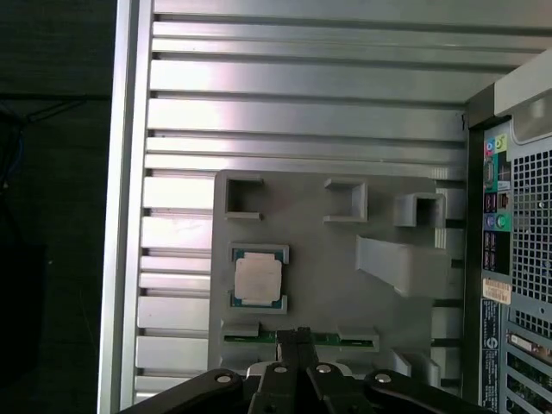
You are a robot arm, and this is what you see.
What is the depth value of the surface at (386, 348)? 0.332 m
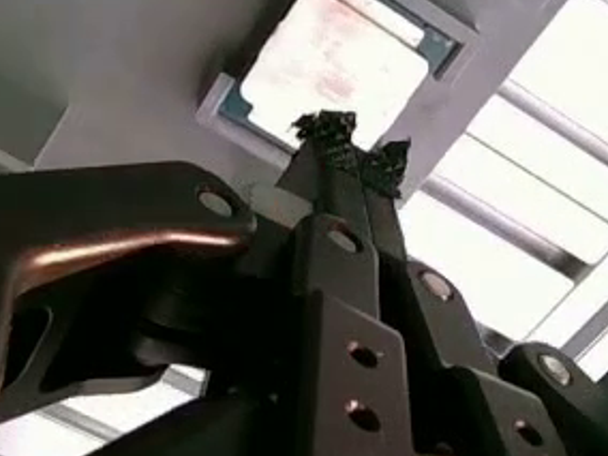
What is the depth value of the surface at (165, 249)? 0.104 m
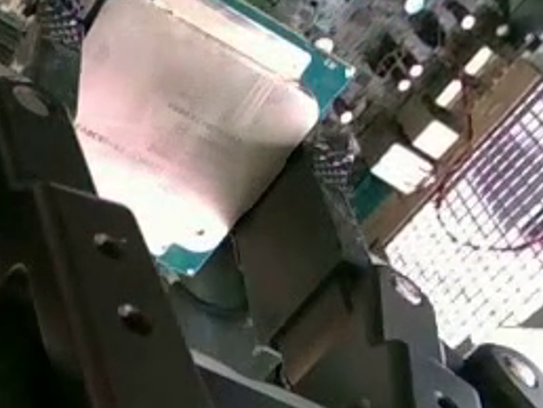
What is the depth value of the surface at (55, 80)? 0.121 m
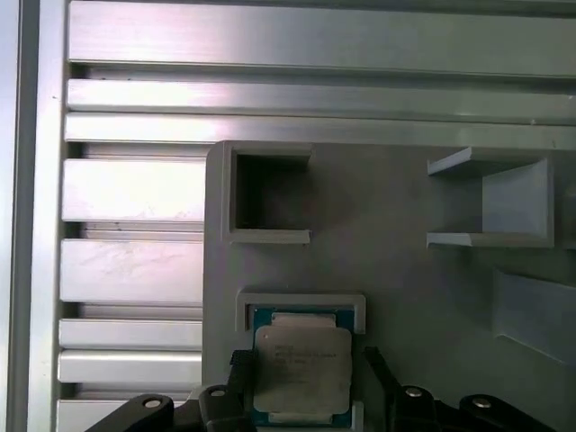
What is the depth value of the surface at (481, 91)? 0.183 m
